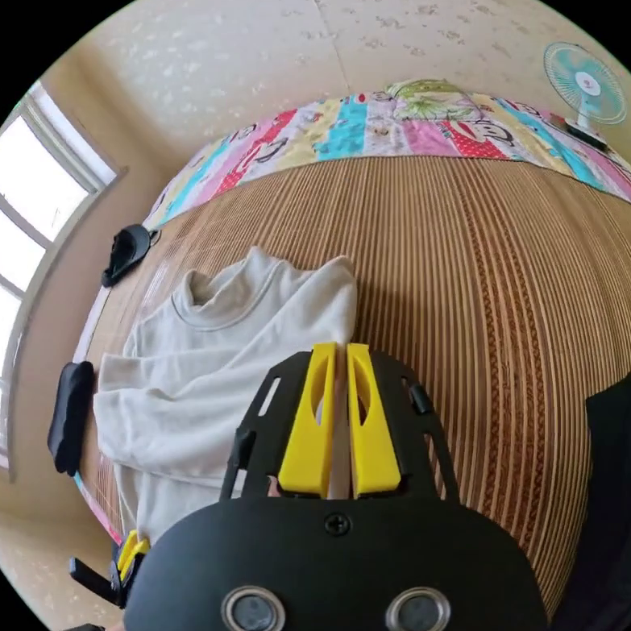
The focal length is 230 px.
### Give an estimate of the distance between the spot at pixel column 343, row 210 and the spot at pixel column 508, row 218. [cm]
24.0 centimetres

### Give an estimate of the distance between the spot at pixel column 236, row 259 and the spot at pixel column 471, row 433. [cm]
38.7 centimetres

### Give an estimate of the distance between the spot at pixel column 211, row 267 and the spot at pixel column 447, row 267. [cm]
36.1 centimetres

### How far does the spot at pixel column 471, row 433 lie from the point of view of this shot (cm)?
14.2 centimetres

